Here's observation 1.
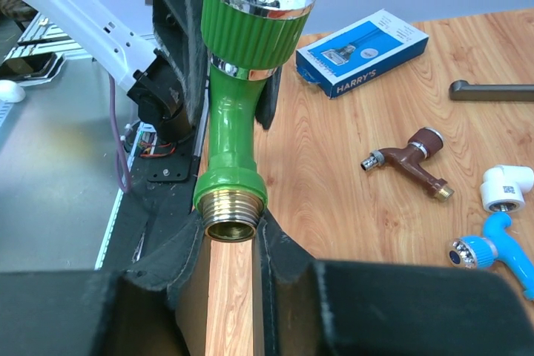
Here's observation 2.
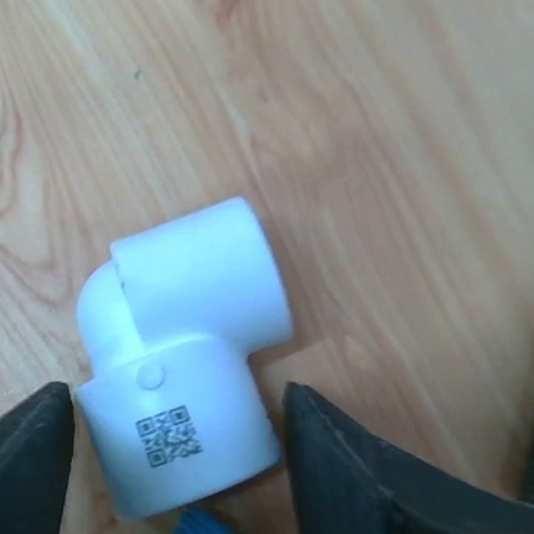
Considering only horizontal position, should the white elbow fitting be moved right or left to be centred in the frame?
right

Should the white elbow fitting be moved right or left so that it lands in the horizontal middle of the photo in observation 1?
left

